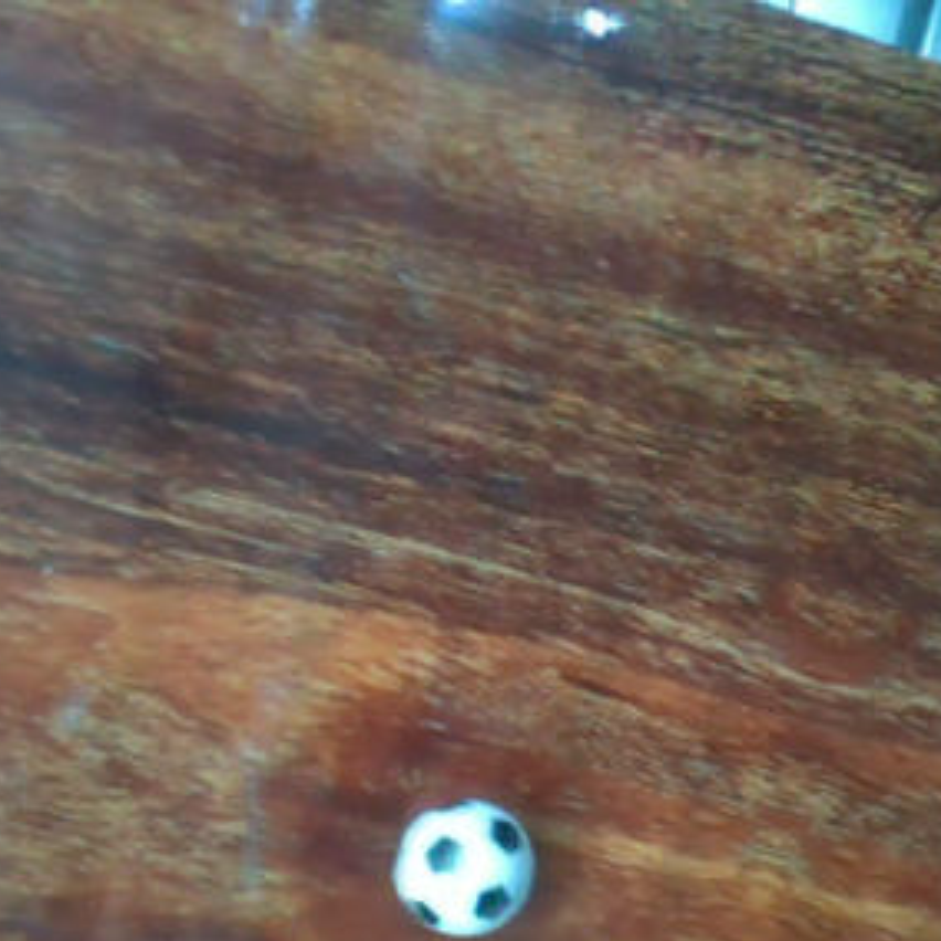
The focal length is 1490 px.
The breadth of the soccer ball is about 33 millimeters.
